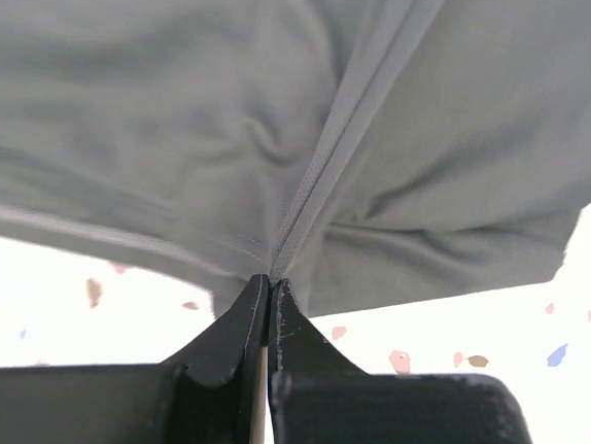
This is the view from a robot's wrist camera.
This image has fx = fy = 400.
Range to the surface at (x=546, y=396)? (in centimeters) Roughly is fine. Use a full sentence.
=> The distance from the camera to the surface at (x=546, y=396) is 24 cm.
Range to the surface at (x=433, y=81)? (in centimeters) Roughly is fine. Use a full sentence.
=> The distance from the camera to the surface at (x=433, y=81) is 20 cm.
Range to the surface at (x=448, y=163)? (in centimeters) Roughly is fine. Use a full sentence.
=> The distance from the camera to the surface at (x=448, y=163) is 21 cm.
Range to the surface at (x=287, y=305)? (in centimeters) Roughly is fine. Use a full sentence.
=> The distance from the camera to the surface at (x=287, y=305) is 11 cm.
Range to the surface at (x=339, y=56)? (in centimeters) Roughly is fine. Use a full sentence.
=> The distance from the camera to the surface at (x=339, y=56) is 20 cm.
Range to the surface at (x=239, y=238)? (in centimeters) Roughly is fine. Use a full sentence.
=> The distance from the camera to the surface at (x=239, y=238) is 22 cm.
